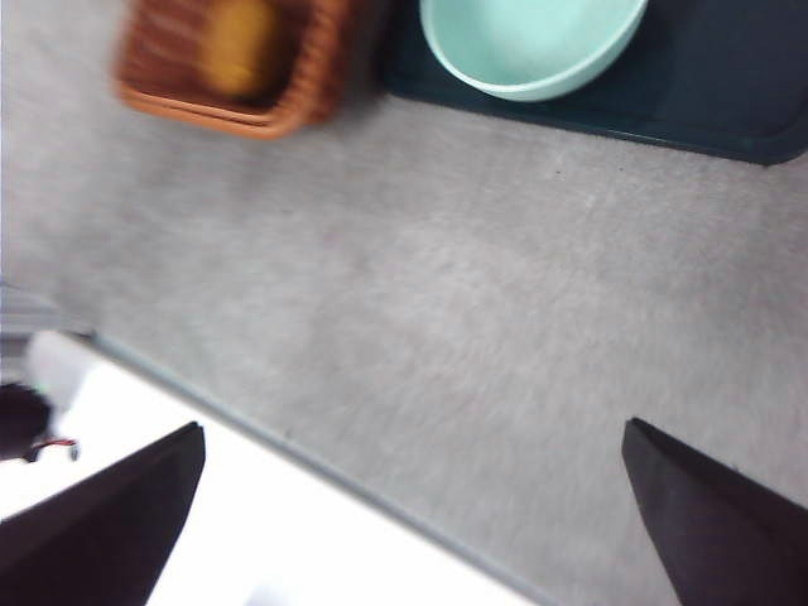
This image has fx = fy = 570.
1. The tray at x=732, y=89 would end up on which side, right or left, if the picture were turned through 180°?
left
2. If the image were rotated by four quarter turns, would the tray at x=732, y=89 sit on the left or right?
right
